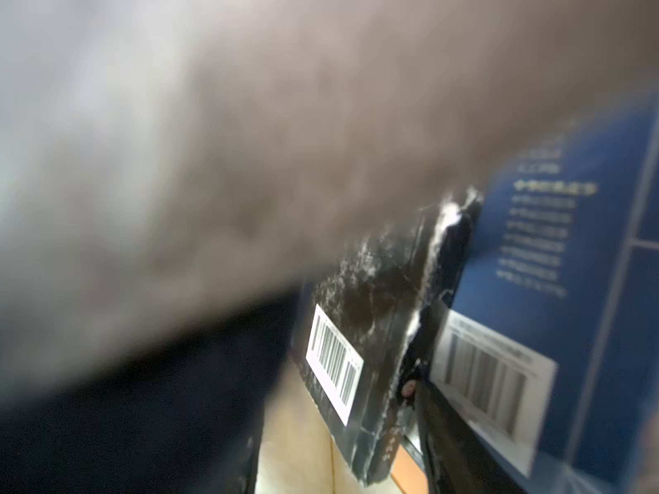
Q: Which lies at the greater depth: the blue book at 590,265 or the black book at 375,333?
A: Probably the black book.
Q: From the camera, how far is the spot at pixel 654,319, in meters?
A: The camera is 0.055 m from the spot at pixel 654,319.
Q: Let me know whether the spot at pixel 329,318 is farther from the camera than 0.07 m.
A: yes
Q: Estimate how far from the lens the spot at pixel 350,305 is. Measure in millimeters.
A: 108 mm.
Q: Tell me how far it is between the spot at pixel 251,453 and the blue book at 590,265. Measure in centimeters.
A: 10.4 cm
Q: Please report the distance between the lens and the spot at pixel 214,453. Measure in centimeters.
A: Depth: 6.8 cm.
